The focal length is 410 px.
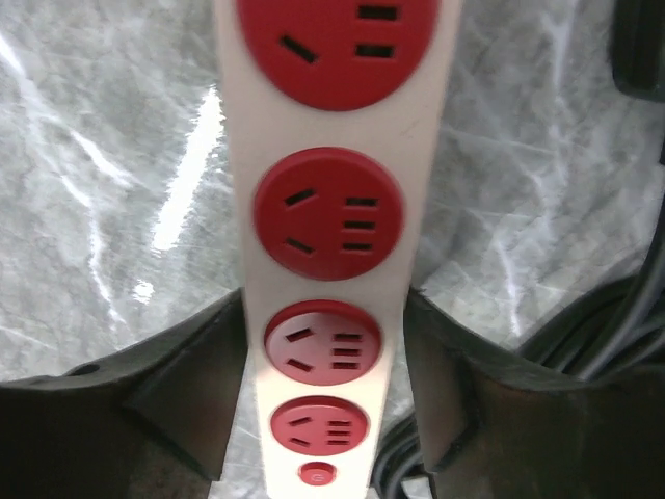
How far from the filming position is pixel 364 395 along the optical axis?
0.140 meters

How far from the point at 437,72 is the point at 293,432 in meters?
0.128

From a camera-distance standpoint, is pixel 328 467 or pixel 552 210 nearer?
pixel 552 210

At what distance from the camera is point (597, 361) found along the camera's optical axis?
0.141 m

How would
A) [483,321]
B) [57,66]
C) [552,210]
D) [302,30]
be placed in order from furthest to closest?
[483,321], [552,210], [57,66], [302,30]

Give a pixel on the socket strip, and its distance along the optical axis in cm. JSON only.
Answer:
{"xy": [333, 127], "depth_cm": 8.5}

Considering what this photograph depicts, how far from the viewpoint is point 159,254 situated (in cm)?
14.1

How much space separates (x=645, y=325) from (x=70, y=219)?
0.195 m

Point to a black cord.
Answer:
(614, 321)

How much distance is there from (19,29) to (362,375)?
5.21 inches

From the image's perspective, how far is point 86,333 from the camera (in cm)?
16.4

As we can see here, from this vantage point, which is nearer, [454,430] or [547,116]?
[454,430]

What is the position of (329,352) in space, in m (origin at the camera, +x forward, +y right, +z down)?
(0.123, -0.003, 0.032)

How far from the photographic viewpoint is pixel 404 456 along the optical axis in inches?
7.91

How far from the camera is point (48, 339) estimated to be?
0.166 meters

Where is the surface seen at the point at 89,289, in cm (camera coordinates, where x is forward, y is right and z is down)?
(15.0, -9.3, 1.6)

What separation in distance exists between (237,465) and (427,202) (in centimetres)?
18.6

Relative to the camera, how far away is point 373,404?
0.472 feet

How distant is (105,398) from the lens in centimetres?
6.1
